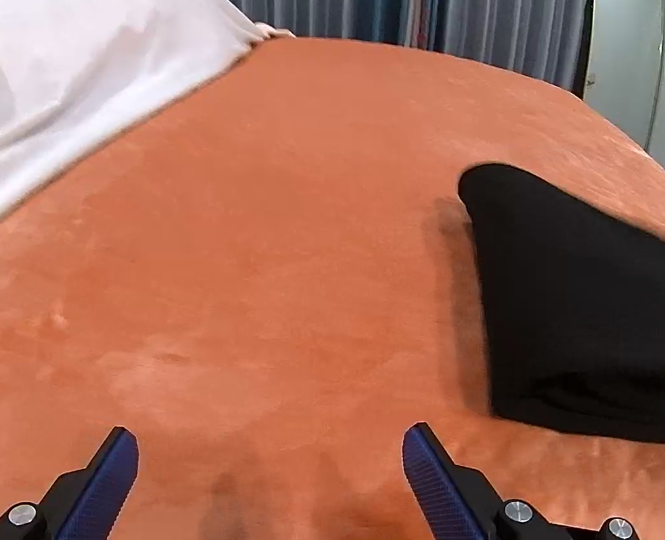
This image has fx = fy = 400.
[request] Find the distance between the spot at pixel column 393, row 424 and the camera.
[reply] ~188 millimeters.
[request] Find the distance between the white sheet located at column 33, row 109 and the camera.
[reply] ~387 millimeters.
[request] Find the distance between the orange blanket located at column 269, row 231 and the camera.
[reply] ~313 millimeters.
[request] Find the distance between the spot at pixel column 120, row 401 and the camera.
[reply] ~179 millimeters.
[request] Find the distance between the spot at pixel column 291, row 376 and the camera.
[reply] ~206 millimeters.
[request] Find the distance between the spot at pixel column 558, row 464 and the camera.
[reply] ~173 millimeters.
